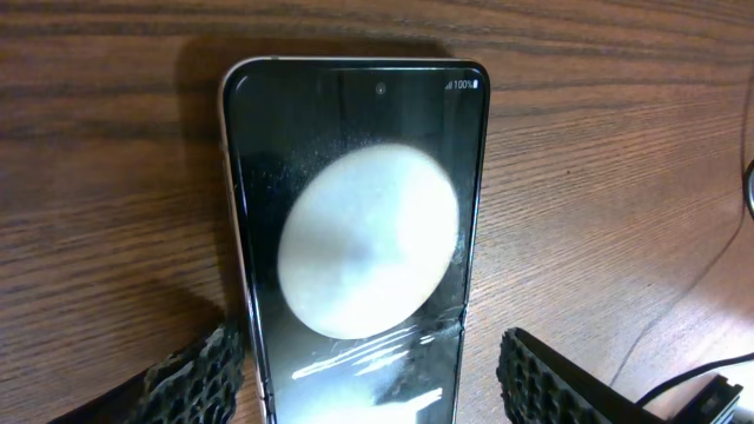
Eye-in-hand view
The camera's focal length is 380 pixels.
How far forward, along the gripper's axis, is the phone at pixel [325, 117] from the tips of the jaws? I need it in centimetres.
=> 1.2
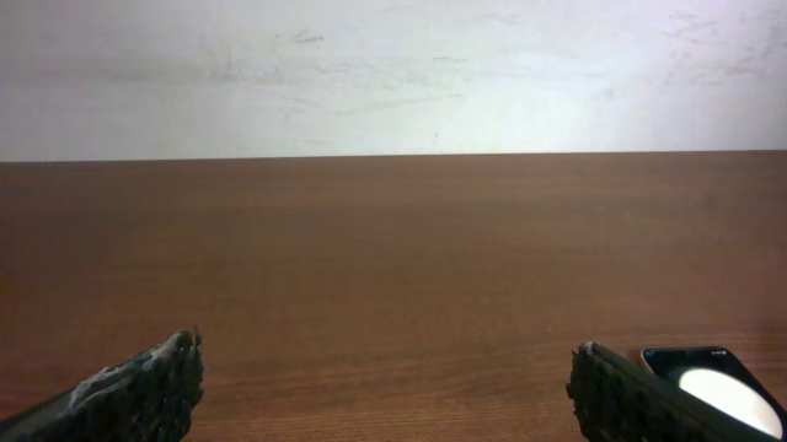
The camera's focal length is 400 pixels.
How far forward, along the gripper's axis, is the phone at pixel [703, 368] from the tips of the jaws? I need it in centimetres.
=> 14.4
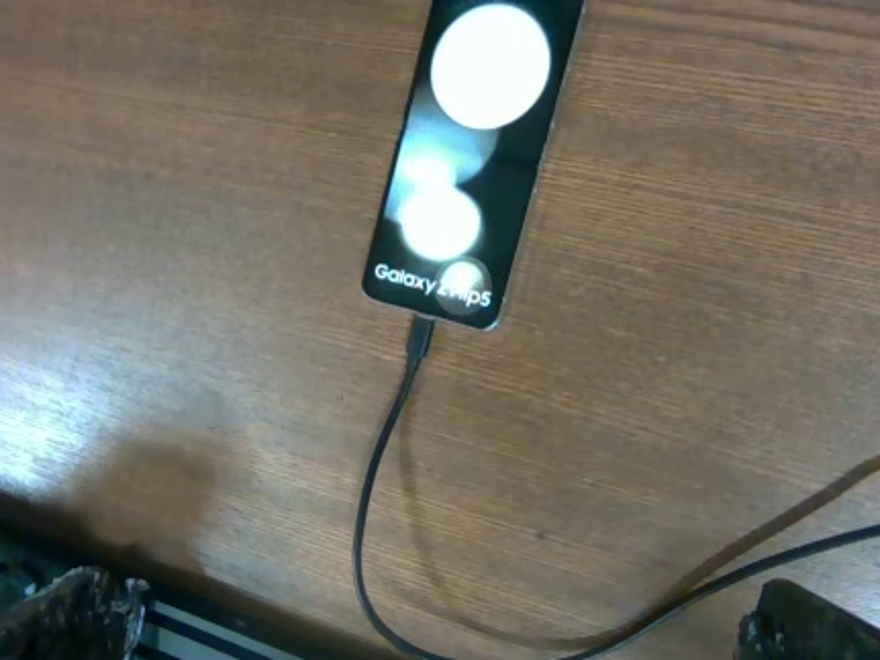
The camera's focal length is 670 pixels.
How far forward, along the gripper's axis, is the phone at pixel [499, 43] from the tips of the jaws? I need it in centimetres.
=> 26.4
